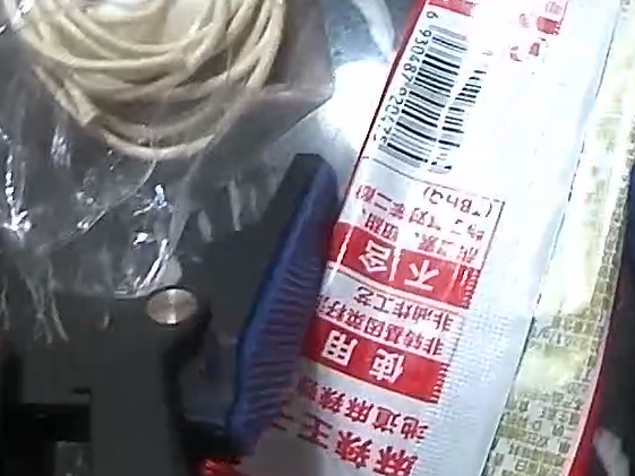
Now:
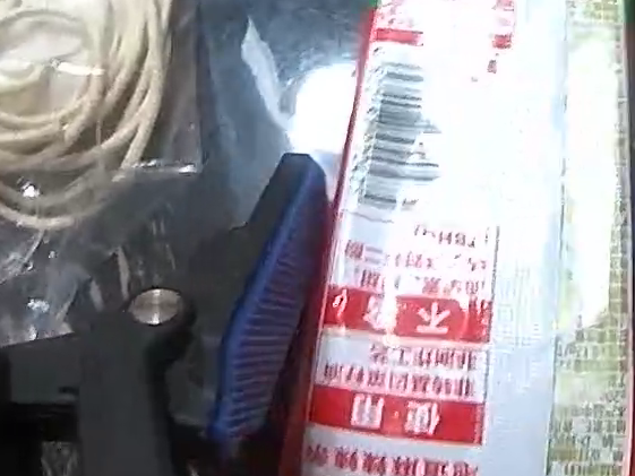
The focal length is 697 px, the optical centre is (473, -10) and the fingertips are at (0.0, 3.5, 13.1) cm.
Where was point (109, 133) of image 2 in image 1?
[229, 65]
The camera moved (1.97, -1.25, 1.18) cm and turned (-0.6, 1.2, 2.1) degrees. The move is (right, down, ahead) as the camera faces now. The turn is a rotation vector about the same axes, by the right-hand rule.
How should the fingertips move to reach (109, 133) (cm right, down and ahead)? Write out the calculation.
In image 1: (229, 65)
Lens distortion: too large to triangulate
Depth by eye ≈ 12.0 cm
Right of the camera ≈ -7.1 cm
Down from the camera ≈ 2.8 cm
Offset = (right, down, depth) − fingertips = (-7.1, 2.8, 12.0) − (0.0, 3.5, 13.1) = (-7.1, -0.7, -1.1) cm
Between the fingers? no
